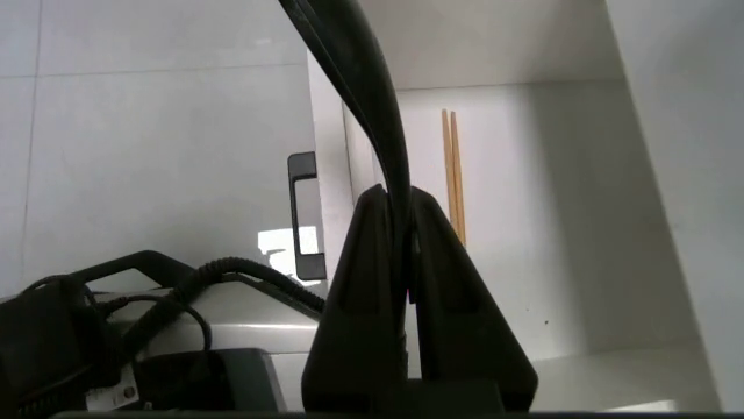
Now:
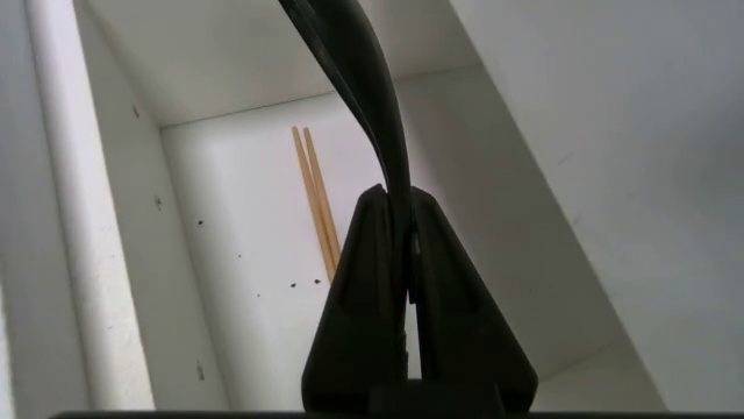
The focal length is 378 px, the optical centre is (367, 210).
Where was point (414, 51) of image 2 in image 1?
[559, 66]
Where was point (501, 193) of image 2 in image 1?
[604, 199]
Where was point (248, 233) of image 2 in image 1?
hidden
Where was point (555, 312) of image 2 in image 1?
[626, 304]
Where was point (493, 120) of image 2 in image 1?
[612, 135]
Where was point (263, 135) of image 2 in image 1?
[419, 114]
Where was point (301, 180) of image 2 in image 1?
[443, 156]
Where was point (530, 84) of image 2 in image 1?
[667, 138]
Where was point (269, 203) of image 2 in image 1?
[416, 168]
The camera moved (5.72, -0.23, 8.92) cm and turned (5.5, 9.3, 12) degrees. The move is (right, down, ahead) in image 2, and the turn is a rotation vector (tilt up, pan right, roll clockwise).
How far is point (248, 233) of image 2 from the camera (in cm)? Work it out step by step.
In image 1: hidden, so can't triangulate
Depth ≈ 28.3 cm
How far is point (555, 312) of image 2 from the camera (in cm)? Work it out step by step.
In image 1: (626, 304)
Lens distortion: small
With the camera's turn undone = (626, 304) rotated by (-5.5, -9.3, -12) degrees = (565, 286)
Shift in y = 286 - 312 = -26 px
Pixels from centre = 286 - 210 = 76 px
Depth = (focal length · move down - pixels from centre · move ahead) / shift = (378 · (-0.23) - 76 · 8.92) / (-26) = (-86.94 - 677.92) / (-26) = -764.86 / (-26) = 29.4 cm
